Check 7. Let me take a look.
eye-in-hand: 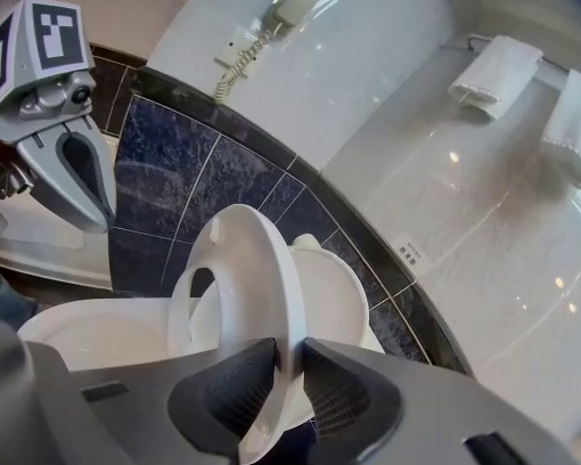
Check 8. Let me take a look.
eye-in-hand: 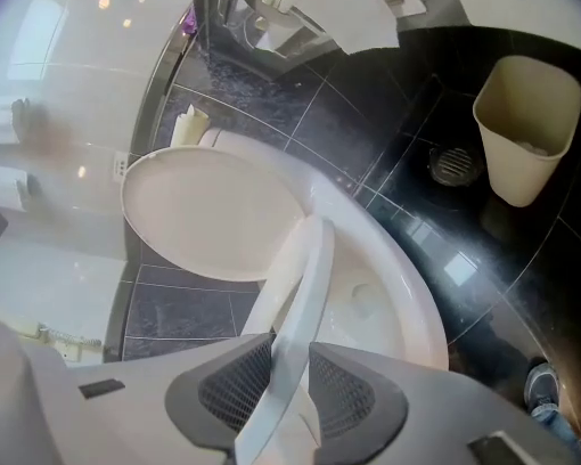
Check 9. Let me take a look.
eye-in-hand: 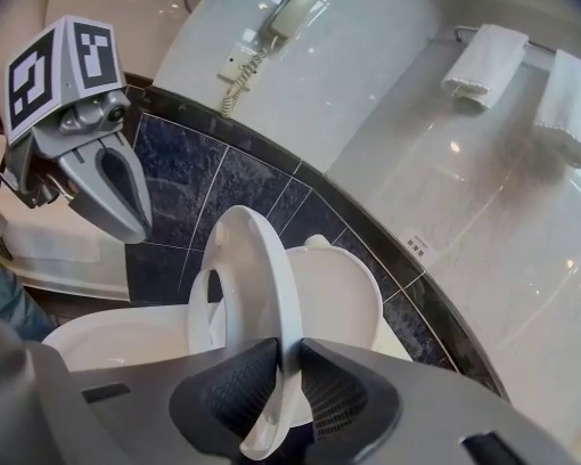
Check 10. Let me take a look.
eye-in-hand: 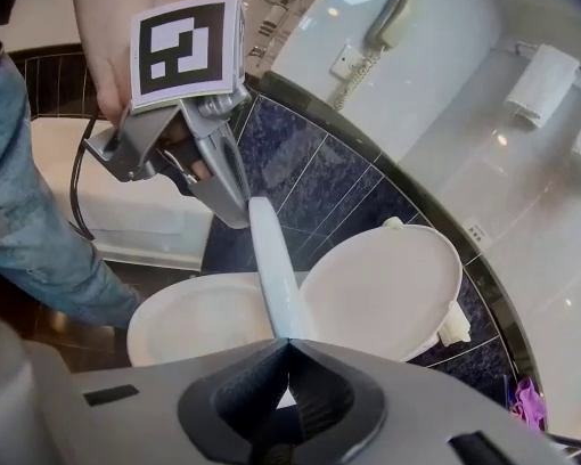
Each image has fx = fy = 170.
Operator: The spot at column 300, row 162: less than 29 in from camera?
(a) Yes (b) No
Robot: a
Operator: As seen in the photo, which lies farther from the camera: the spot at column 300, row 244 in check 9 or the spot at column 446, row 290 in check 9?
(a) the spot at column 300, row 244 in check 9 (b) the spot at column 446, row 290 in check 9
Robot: a
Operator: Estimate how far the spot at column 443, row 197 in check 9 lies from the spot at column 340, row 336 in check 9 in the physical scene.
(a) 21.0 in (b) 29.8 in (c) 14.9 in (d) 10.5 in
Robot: c
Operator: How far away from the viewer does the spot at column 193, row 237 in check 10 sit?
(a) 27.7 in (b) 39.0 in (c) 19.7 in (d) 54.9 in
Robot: a
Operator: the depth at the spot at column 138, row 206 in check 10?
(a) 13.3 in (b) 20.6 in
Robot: b
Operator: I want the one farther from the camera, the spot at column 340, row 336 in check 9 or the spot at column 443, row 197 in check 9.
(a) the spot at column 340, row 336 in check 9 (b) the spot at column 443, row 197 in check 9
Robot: b
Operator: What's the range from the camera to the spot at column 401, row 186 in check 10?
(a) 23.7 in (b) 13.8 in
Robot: a
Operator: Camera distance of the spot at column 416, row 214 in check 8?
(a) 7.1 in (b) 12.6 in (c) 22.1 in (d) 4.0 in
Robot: c
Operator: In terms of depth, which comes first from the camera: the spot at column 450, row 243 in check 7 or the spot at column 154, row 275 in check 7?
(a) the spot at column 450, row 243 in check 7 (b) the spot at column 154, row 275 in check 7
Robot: a
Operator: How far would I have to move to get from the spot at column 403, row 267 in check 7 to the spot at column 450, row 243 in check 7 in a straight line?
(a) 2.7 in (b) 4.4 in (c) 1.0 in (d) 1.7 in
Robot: b
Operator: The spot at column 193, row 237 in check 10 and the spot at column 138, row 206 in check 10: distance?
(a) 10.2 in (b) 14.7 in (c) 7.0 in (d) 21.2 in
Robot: a
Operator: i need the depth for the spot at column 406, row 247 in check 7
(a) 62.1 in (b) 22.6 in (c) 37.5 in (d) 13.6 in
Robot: d
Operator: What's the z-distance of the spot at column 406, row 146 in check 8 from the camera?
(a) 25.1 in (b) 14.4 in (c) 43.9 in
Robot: a
